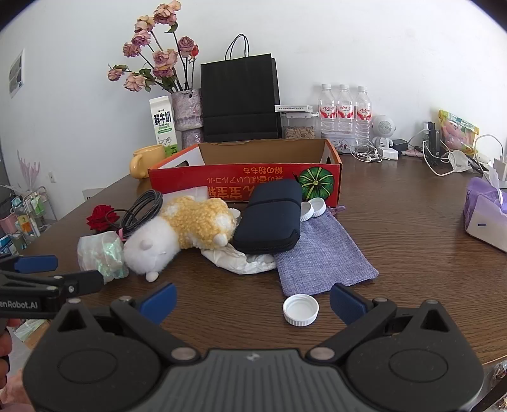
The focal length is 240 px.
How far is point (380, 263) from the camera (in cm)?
23.5
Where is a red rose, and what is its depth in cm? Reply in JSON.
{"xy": [101, 217], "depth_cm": 34.5}
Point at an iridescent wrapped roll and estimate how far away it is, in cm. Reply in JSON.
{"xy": [101, 254], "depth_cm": 21.4}
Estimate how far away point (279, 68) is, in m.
0.687
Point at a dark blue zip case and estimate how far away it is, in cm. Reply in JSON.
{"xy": [272, 222], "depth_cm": 25.3}
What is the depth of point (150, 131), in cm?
91.4
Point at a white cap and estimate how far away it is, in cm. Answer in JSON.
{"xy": [300, 310], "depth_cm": 19.1}
